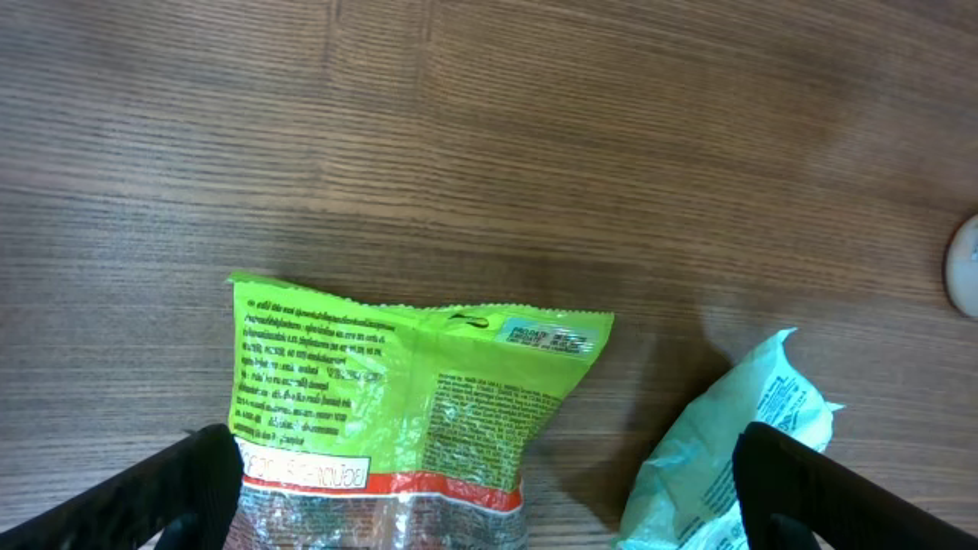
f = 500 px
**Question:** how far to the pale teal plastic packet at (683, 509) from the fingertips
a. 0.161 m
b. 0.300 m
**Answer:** a

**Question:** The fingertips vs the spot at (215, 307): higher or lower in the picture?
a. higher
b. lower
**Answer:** b

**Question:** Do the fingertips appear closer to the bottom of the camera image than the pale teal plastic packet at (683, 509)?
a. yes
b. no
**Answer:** b

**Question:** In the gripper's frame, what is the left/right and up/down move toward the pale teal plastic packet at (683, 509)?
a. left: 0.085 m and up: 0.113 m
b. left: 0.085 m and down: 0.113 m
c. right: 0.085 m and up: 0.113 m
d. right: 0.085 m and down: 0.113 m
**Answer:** d

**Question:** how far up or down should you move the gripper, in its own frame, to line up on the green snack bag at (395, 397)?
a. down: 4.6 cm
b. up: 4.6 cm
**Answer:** a

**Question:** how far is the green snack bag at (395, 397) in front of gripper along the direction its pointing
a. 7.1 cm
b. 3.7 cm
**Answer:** a

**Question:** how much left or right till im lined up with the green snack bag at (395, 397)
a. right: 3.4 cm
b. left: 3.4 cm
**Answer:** b

